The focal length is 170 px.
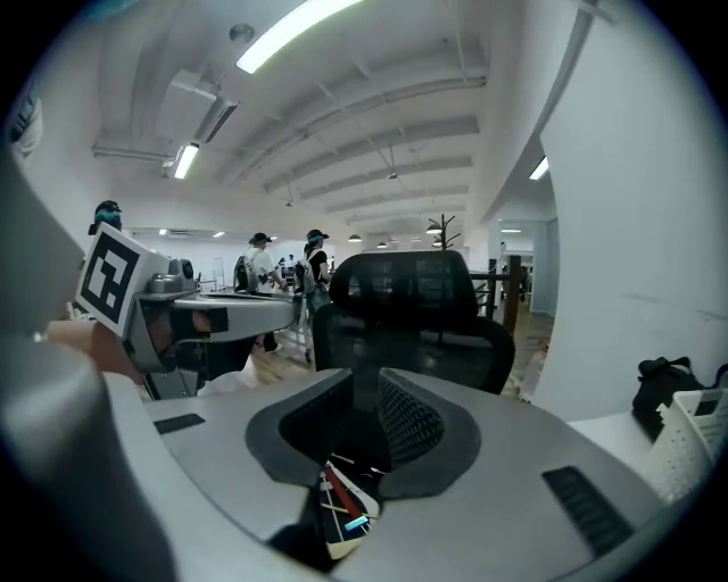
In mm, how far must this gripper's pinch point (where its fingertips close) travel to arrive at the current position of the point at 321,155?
4514

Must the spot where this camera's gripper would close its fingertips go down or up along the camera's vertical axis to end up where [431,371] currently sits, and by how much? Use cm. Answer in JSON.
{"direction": "down", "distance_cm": 15.7}

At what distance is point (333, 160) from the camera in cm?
338.3

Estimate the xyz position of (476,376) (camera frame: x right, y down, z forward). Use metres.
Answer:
(0.248, 0.207, 0.319)

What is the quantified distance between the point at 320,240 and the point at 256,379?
68.67 inches

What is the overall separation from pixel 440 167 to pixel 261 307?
15.676 ft

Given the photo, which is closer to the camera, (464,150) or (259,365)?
(259,365)

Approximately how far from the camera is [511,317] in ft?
6.270

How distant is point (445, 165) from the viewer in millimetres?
3427

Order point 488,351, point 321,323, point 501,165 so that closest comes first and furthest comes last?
point 488,351
point 321,323
point 501,165

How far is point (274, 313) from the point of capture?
0.141 metres

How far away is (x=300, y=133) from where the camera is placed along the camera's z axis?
2262 millimetres

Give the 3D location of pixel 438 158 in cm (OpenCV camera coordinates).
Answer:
(173.0, -297.1, 335.9)

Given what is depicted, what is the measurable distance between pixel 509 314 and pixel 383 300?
2436 mm

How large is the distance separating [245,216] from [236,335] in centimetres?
547.3

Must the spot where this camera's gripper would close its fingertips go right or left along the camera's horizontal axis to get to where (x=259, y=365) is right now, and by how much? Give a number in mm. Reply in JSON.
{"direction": "left", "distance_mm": 1269}

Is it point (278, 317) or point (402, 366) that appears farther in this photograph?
point (402, 366)

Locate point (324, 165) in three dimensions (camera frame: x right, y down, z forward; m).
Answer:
(-0.937, -2.775, 3.502)

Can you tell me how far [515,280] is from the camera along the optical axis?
1827 millimetres

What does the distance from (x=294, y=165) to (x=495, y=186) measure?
4.270m

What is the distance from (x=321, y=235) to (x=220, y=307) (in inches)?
81.71

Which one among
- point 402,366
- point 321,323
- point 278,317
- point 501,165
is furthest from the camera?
point 501,165

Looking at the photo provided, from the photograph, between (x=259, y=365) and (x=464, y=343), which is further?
(x=259, y=365)

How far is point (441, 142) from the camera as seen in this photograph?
273.1 centimetres

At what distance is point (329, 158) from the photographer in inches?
133.94

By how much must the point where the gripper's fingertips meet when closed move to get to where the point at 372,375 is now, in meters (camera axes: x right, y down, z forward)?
(0.027, 0.197, 0.333)

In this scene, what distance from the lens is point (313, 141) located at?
2.786m
